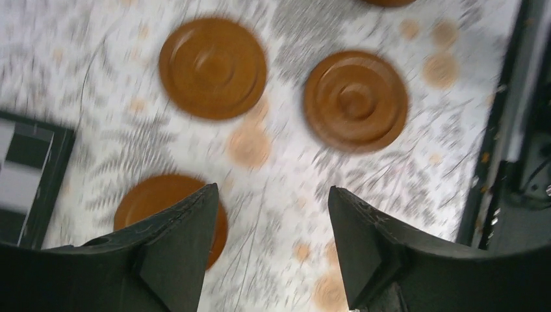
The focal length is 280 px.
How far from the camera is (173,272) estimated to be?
8.8 cm

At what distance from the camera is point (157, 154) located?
28.2 centimetres

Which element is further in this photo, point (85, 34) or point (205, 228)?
point (85, 34)

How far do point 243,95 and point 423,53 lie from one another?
199mm

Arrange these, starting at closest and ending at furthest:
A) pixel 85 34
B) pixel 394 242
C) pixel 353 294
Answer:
pixel 394 242
pixel 353 294
pixel 85 34

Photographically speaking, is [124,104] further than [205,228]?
Yes

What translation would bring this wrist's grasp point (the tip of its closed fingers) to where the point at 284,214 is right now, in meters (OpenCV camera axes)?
(0.010, 0.038, 0.135)

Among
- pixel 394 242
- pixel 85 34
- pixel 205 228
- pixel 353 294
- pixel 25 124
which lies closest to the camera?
pixel 394 242

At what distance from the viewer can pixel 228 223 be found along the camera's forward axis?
0.922 feet

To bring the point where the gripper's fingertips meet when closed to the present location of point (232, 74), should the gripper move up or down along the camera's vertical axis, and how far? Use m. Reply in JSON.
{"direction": "up", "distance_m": 0.104}

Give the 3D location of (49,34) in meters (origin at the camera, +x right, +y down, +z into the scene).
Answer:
(-0.234, -0.127, 0.284)

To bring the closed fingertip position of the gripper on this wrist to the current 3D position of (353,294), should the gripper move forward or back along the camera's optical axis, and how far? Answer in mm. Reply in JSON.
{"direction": "back", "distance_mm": 44}

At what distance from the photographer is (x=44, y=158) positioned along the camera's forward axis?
25.8 cm

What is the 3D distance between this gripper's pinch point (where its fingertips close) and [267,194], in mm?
137

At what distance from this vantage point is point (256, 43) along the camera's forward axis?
0.931 feet

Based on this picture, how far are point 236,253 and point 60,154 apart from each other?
7.57 inches

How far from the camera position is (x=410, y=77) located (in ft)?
0.973

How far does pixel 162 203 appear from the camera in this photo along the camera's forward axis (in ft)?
0.893

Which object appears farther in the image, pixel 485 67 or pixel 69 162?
pixel 485 67

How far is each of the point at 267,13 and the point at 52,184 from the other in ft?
0.887

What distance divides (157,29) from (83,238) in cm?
22.5

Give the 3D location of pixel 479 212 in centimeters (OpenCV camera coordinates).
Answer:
(21.9, 5.8, 29.8)

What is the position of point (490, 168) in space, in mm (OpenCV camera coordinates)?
(237, 10, 305)

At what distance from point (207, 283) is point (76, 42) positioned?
0.921 ft

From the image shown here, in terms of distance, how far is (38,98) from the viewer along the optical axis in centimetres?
28.0

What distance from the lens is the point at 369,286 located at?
88mm

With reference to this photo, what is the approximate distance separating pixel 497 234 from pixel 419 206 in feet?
0.291
